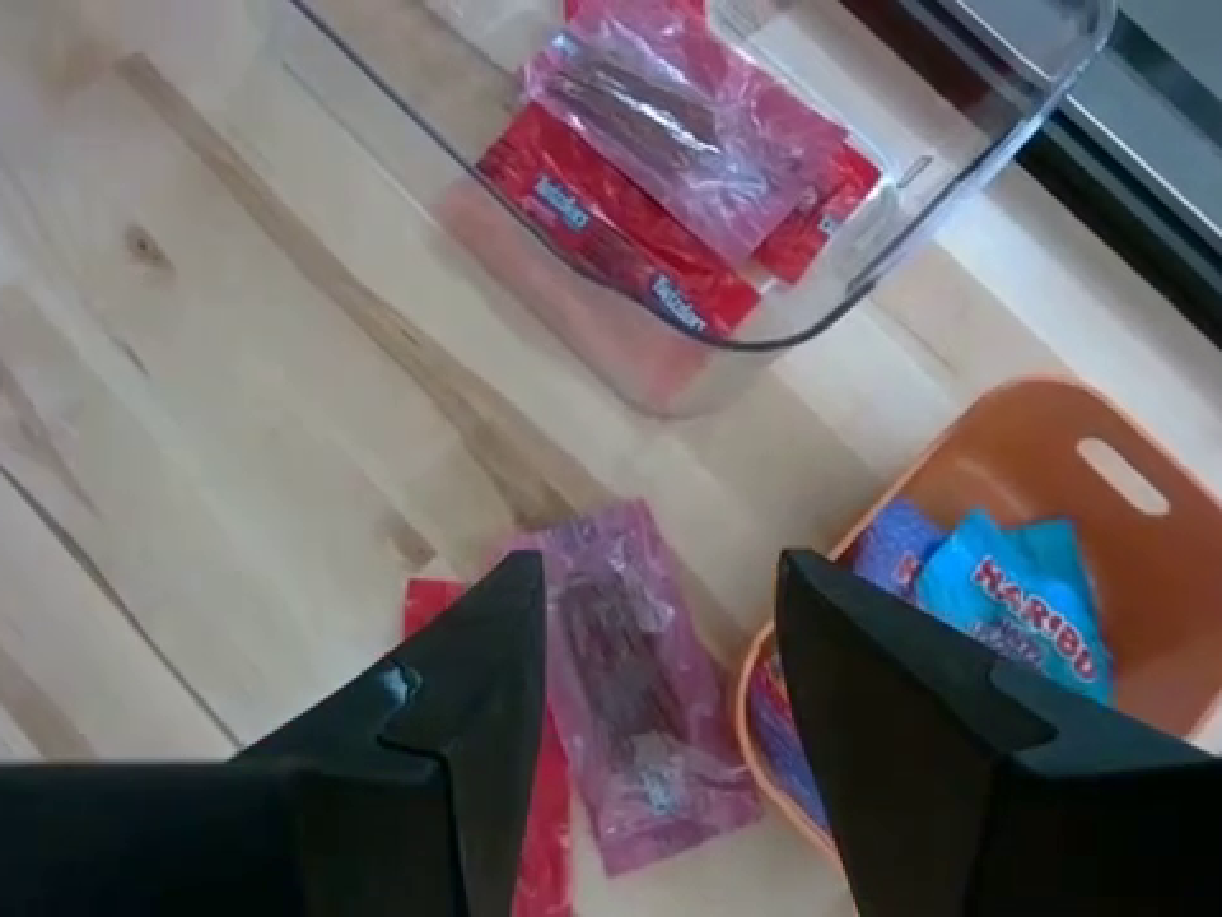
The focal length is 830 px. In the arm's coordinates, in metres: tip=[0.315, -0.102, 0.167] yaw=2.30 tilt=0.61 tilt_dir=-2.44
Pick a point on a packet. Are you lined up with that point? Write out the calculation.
Packet: pixel (635, 676)
Where the gripper would land if lowered straight down: (626, 638)
Error right in the image: about 0.003 m
Error up in the image: about -0.012 m
Image right, in the arm's axes = (cos(yaw), sin(yaw)) = (cos(2.30), sin(2.30)) = (-0.666, 0.746)
Image up, in the arm's axes = (-sin(yaw), cos(yaw)) = (-0.746, -0.666)
Move = error right * image right + error up * image up = 0.003 * (-0.666, 0.746) + (-0.012) * (-0.746, -0.666) = (0.007, 0.010) m
Target = tip + move = (0.315, -0.102) + (0.007, 0.010) = (0.322, -0.092) m
Length of the move = sqrt(0.007^2 + 0.010^2) = 0.012 m
Lined up (within 0.02 m)? 0.012 < 0.02, so yes
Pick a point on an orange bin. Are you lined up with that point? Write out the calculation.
Orange bin: pixel (1042, 457)
Where the gripper would land if lowered straight down: (626, 638)
Error right in the image: about 0.138 m
Error up in the image: about 0.058 m
Image right, in the arm's axes = (cos(yaw), sin(yaw)) = (cos(2.30), sin(2.30)) = (-0.666, 0.746)
Image up, in the arm's axes = (-sin(yaw), cos(yaw)) = (-0.746, -0.666)
Move = error right * image right + error up * image up = 0.138 * (-0.666, 0.746) + 0.058 * (-0.746, -0.666) = (-0.135, 0.064) m
Target = tip + move = (0.315, -0.102) + (-0.135, 0.064) = (0.180, -0.038) m
Length of the move = sqrt((-0.135)^2 + 0.064^2) = 0.149 m
Lined up (within 0.02 m)? 0.149 >= 0.02, so no
